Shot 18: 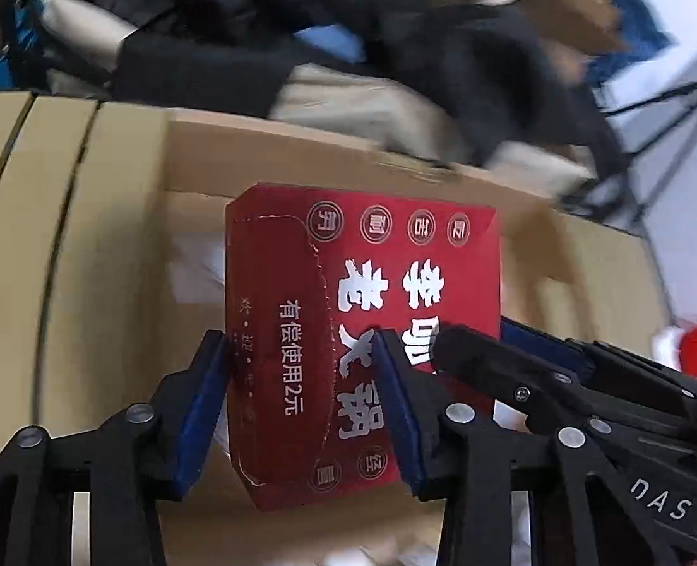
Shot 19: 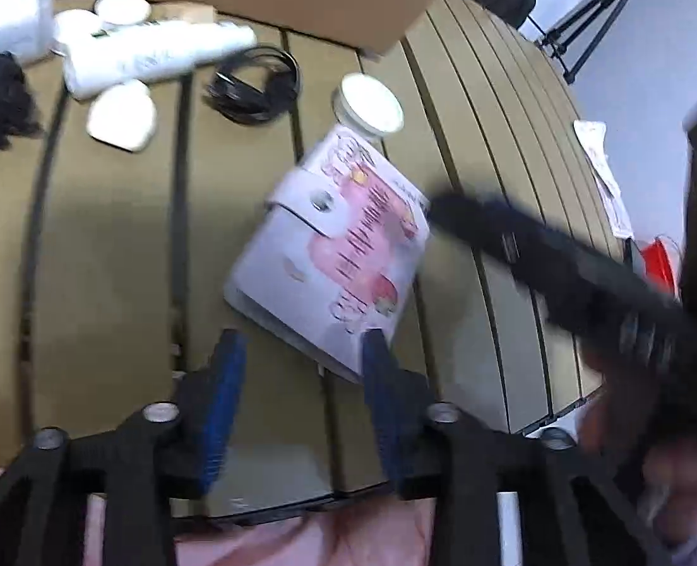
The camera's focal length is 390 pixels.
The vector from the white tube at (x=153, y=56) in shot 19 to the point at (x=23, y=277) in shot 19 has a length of 0.110m.
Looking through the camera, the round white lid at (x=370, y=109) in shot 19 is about 0.202m away.
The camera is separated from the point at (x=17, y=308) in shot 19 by 0.101m.
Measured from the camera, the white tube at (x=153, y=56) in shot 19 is 0.134m away.
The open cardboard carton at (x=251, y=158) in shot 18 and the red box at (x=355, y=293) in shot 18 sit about 0.124m from each other.
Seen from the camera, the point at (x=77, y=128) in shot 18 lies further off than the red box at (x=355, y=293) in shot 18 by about 0.090m.
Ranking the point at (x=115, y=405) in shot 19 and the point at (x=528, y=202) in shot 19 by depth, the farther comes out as the point at (x=528, y=202) in shot 19.
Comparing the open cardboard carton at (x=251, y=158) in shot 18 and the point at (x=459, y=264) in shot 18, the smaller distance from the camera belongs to the point at (x=459, y=264) in shot 18.
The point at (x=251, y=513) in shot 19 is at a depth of 0.128m.
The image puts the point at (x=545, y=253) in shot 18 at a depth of 0.313m.
